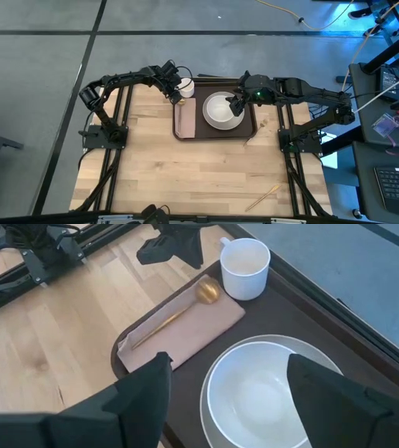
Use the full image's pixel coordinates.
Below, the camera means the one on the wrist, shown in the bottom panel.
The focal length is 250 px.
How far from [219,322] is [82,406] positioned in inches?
16.57

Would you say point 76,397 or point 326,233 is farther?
point 326,233

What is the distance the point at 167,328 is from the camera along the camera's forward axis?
1.586ft

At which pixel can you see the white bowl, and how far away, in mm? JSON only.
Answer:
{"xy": [256, 401], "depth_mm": 386}

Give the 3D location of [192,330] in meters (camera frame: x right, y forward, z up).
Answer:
(-0.014, 0.476, 0.012)

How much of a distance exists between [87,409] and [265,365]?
355mm

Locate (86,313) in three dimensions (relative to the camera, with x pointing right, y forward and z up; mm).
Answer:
(-242, 533, 49)

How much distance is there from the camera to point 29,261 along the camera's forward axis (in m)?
0.577

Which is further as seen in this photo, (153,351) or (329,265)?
(329,265)

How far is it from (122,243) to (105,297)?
6.41 inches

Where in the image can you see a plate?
(311, 354)

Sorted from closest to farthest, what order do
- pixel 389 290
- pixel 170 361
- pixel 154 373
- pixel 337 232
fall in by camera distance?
pixel 154 373 < pixel 170 361 < pixel 389 290 < pixel 337 232

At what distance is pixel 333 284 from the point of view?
1.455 metres

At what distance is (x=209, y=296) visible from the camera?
49.7cm

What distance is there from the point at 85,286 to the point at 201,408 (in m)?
0.390

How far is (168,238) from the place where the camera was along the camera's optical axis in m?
0.348

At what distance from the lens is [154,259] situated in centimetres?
35.6

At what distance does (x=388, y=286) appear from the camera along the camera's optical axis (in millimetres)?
1396

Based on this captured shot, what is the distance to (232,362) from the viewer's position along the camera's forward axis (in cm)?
37.4

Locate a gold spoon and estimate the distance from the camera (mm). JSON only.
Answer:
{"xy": [208, 291], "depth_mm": 497}
